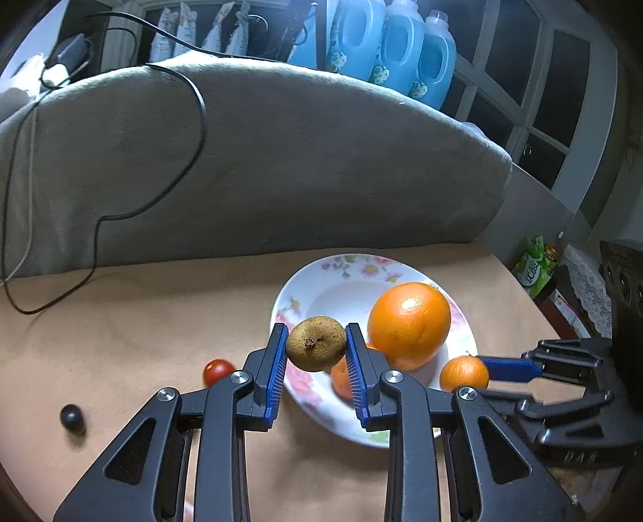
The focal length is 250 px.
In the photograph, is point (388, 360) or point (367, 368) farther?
point (388, 360)

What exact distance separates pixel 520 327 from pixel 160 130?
45.2 centimetres

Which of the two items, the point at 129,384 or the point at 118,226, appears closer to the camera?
the point at 129,384

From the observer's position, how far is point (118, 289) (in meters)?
0.18

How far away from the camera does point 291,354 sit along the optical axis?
0.343ft

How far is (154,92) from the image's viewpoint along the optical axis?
11.5 centimetres

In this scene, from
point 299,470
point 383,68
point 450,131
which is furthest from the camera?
point 383,68

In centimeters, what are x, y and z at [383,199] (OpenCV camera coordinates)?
(7.5, -7.3, 26.0)

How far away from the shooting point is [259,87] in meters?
0.14

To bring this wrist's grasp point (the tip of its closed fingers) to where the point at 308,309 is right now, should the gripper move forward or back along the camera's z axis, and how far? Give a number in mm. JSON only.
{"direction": "forward", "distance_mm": 68}

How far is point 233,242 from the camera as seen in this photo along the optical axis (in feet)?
0.78

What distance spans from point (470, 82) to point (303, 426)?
151.6 centimetres

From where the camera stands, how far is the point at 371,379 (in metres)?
0.08

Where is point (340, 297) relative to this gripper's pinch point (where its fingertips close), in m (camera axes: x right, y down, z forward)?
(0.022, -0.007, 0.091)

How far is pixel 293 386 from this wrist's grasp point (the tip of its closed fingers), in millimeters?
41

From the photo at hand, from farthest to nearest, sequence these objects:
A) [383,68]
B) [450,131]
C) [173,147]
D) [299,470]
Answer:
[383,68], [450,131], [173,147], [299,470]

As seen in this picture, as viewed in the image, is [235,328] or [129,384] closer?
[129,384]

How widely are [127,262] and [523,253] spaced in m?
0.85

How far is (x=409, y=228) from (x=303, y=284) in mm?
180

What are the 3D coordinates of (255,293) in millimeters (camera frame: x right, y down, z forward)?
(-55, 25, 219)

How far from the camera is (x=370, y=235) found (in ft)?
0.97

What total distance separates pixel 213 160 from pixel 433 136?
0.22 m

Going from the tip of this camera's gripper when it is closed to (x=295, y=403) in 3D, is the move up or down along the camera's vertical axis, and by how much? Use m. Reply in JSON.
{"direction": "down", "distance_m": 0.061}

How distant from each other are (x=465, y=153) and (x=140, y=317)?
387mm

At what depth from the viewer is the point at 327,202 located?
24.1 cm

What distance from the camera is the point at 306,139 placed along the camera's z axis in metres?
0.19

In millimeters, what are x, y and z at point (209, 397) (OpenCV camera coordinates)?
(-34, 42, 65)
